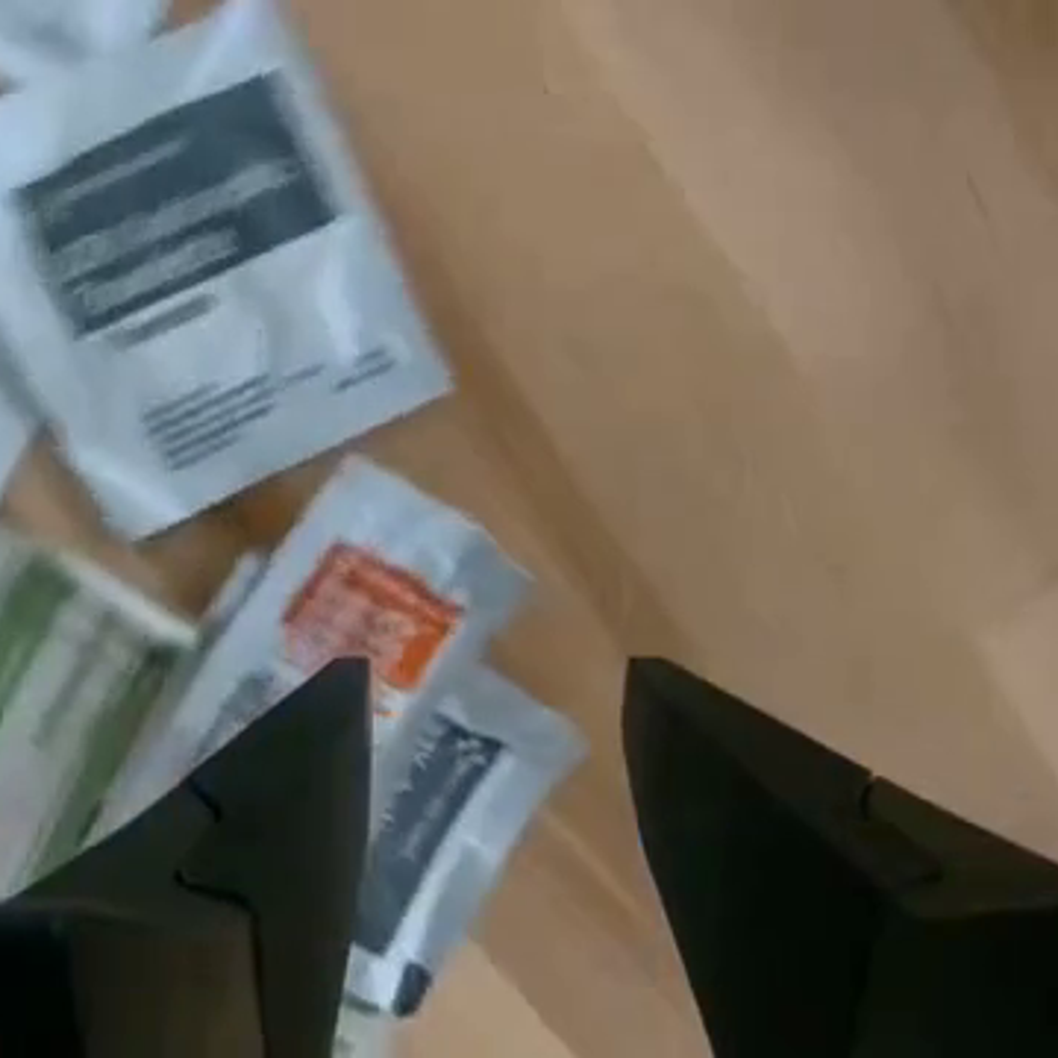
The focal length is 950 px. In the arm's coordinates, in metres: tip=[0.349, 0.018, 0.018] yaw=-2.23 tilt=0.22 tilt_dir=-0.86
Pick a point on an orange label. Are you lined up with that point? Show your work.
Orange label: at (365, 612)
Spot straight below the gripper: (491, 639)
Error right in the picture ≈ -0.017 m
Error up in the picture ≈ 0.004 m
Picture right, in the arm's axes = (cos(yaw), sin(yaw)) = (cos(-2.23), sin(-2.23)) = (-0.612, -0.790)
Picture up, in the arm's axes = (-sin(yaw), cos(yaw)) = (0.790, -0.612)
Move = error right × picture right + error up × picture up = -0.017 × (-0.612, -0.790) + 0.004 × (0.790, -0.612) = (0.014, 0.011) m
New position = tip + move = (0.349, 0.018) + (0.014, 0.011) = (0.363, 0.029) m
Length of the move = √(0.014² + 0.011²) = 0.018 m
Lined up (within 0.02 m)? 0.018 < 0.02, so yes
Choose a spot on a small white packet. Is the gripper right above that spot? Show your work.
Small white packet: at (498, 747)
Spot straight below the gripper: (491, 639)
Error right in the picture ≈ 0.001 m
Error up in the picture ≈ -0.016 m
Picture right, in the arm's axes = (cos(yaw), sin(yaw)) = (cos(-2.23), sin(-2.23)) = (-0.612, -0.790)
Picture up, in the arm's axes = (-sin(yaw), cos(yaw)) = (0.790, -0.612)
Move = error right × picture right + error up × picture up = 0.001 × (-0.612, -0.790) + (-0.016) × (0.790, -0.612) = (-0.013, 0.009) m
New position = tip + move = (0.349, 0.018) + (-0.013, 0.009) = (0.336, 0.027) m
Length of the move = √((-0.013)² + 0.009²) = 0.016 m
Lined up (within 0.02 m)? 0.016 < 0.02, so yes
